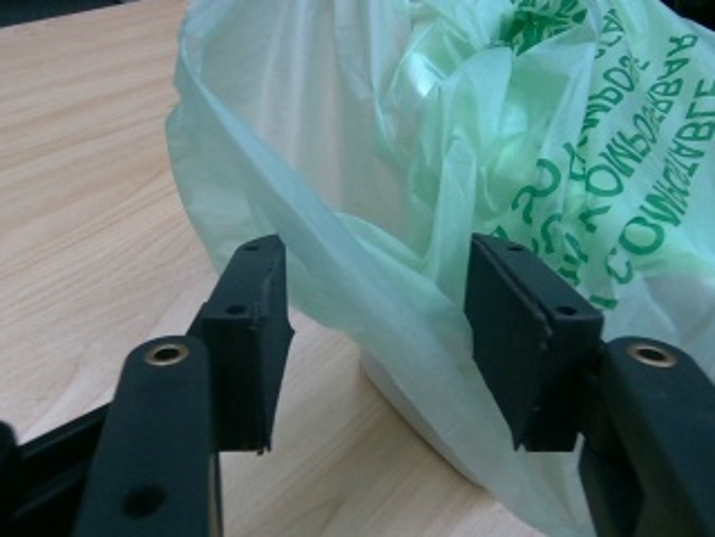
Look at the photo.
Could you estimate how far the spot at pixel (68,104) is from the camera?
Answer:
13.9 in.
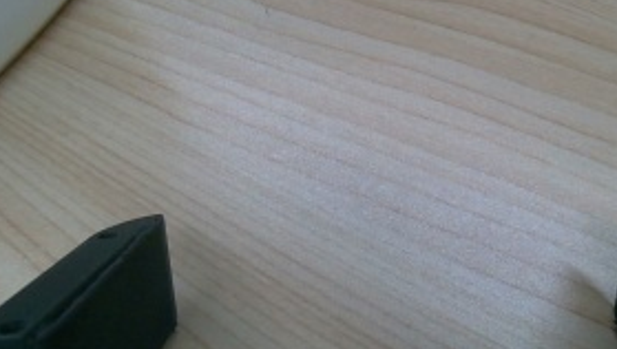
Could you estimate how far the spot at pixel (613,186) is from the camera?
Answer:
4.2 in.
